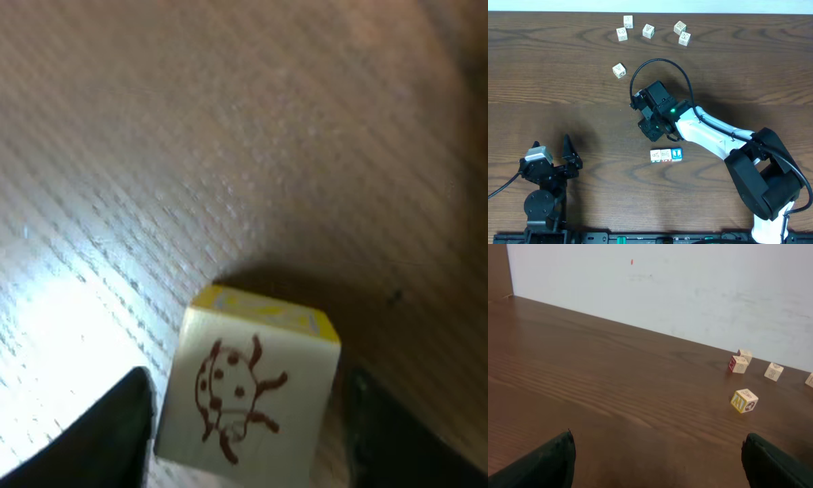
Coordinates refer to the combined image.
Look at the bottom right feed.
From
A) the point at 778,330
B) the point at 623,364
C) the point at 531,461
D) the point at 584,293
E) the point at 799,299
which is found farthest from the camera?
the point at 584,293

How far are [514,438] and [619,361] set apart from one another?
238mm

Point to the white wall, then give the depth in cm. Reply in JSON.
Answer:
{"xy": [712, 291], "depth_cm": 54.2}

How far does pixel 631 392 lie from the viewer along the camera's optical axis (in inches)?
15.31

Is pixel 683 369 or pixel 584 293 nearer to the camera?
pixel 683 369

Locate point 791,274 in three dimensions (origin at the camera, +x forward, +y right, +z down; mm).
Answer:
(483, 321, -209)

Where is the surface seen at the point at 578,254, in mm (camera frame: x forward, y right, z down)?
(581, -188, -292)

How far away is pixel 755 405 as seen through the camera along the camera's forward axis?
390mm

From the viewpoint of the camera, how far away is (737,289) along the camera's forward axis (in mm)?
525

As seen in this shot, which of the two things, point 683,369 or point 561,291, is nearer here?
point 683,369

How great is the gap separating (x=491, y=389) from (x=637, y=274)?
409 mm

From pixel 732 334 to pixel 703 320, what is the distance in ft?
0.28

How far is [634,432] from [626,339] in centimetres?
29.4

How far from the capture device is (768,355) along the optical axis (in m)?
0.58

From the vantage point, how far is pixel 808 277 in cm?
47.7

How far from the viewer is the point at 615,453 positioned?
282mm

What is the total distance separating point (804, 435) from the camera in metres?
0.36

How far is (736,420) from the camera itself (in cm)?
37.1
